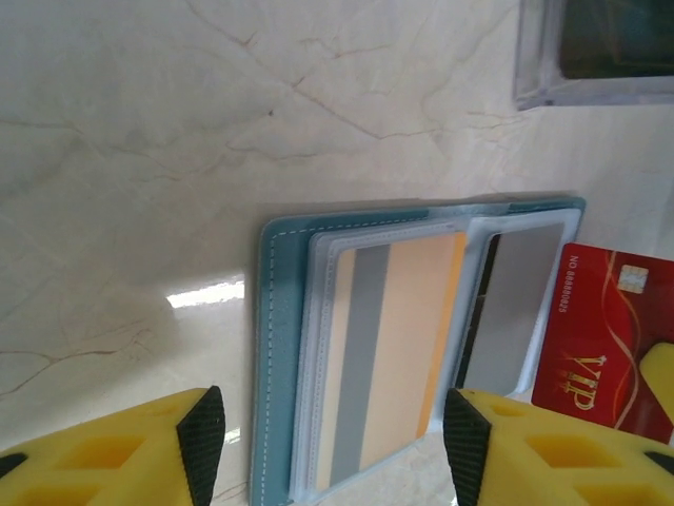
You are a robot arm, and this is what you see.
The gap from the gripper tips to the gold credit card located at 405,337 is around 5 centimetres.
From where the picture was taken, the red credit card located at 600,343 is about 18 centimetres away.
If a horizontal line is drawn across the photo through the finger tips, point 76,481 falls below it.
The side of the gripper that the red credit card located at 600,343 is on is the right.
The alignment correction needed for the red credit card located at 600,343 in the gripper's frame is 12 centimetres right and 4 centimetres down.
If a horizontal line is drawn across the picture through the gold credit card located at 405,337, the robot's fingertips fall below it.
